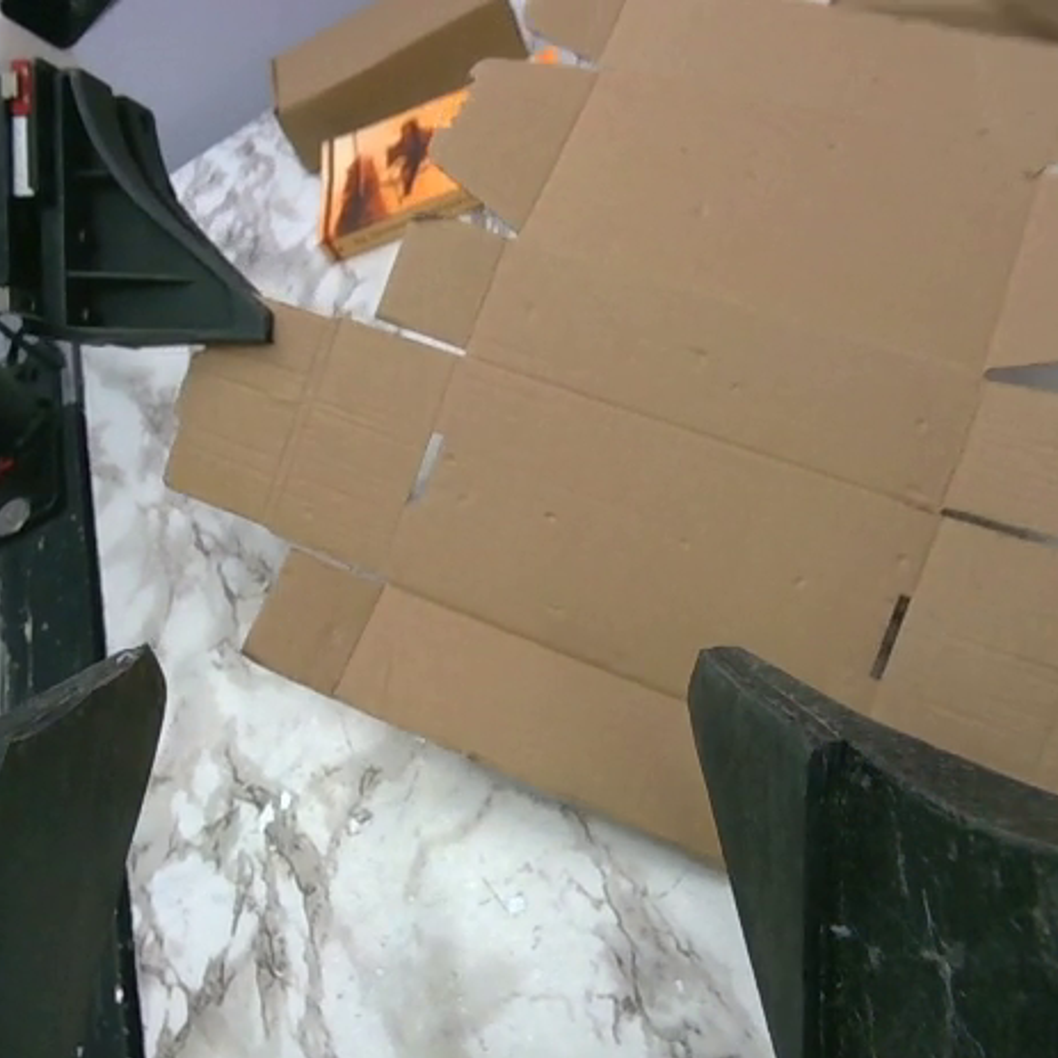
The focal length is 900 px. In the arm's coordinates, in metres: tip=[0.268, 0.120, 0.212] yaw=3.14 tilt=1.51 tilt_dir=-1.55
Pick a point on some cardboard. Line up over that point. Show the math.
Cardboard: pixel (718, 423)
Spot straight below the gripper: (665, 929)
Error right in the picture: about 0.056 m
Error up in the picture: about 0.126 m
Picture right, in the arm's axes = (cos(yaw), sin(yaw)) = (cos(3.14), sin(3.14)) = (-1.000, 0.002)
Picture up, in the arm's axes = (-sin(yaw), cos(yaw)) = (-0.002, -1.000)
Move = error right * picture right + error up * picture up = 0.056 * (-1.000, 0.002) + 0.126 * (-0.002, -1.000) = (-0.056, -0.126) m
New position = tip + move = (0.268, 0.120) + (-0.056, -0.126) = (0.212, -0.006) m
Distance to move = sqrt((-0.056)^2 + (-0.126)^2) = 0.138 m
Lined up already (within 0.02 m)? 0.138 >= 0.02, so no
